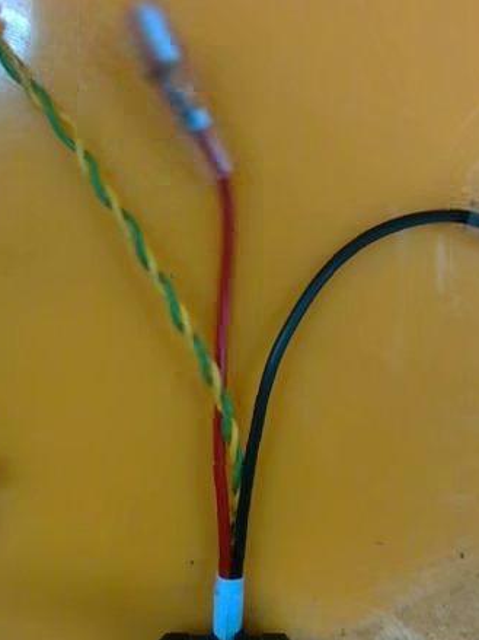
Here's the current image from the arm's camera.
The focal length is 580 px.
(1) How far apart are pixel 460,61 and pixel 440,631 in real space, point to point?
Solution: 0.093 m
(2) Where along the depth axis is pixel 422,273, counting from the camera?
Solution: 0.090 m
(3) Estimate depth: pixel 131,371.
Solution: 0.090 m
